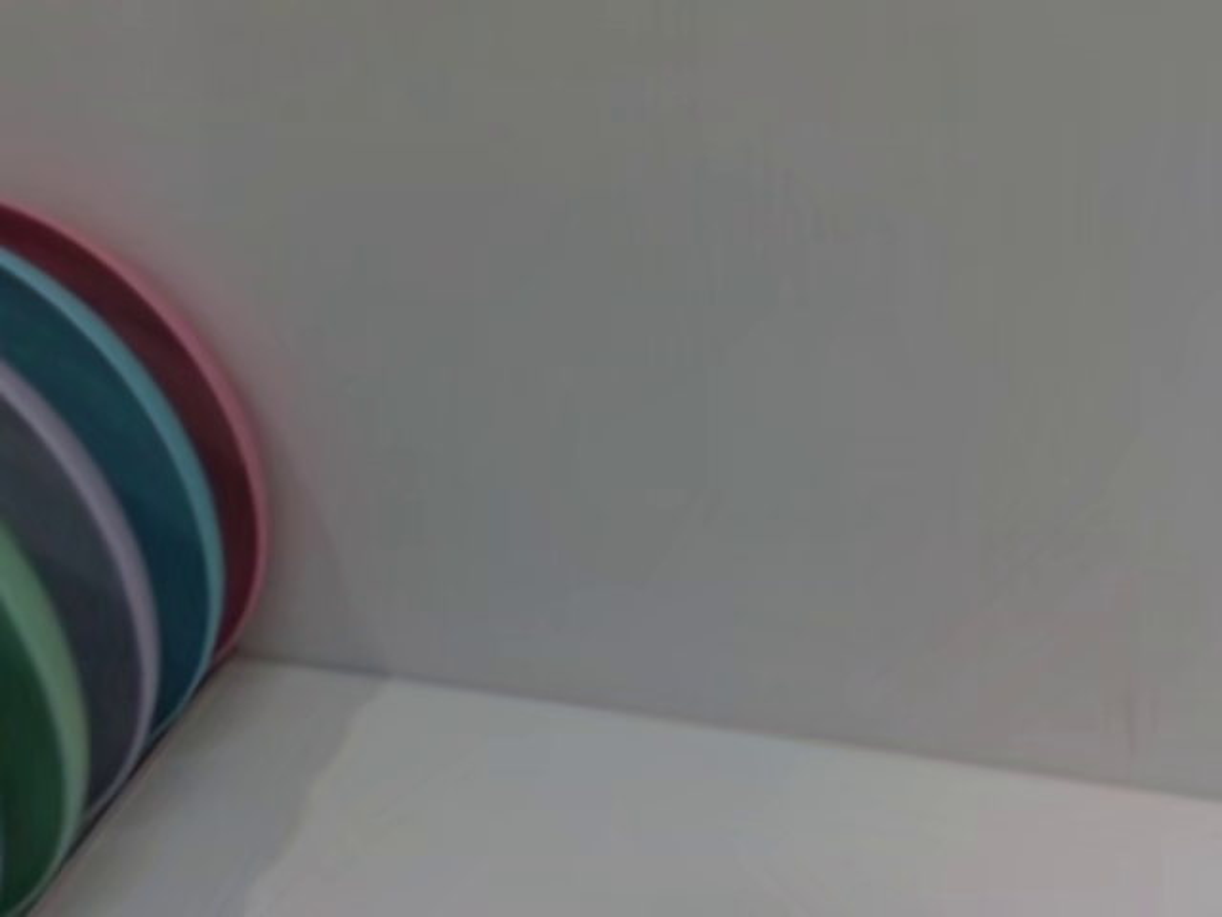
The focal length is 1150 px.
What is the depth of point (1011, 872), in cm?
33.0
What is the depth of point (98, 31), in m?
0.32
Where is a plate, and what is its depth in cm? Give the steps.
Position in the image: (62, 511)
Endpoints: (27, 384), (135, 760)
Size in the image = √((135 - 27)² + (760 - 384)²) = 391 px
Real size ≈ 11.4 cm
Distance = focal length · real size / size in the image = 1150 · 11.4 / 391 = 33.5 cm
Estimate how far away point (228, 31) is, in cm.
31.2
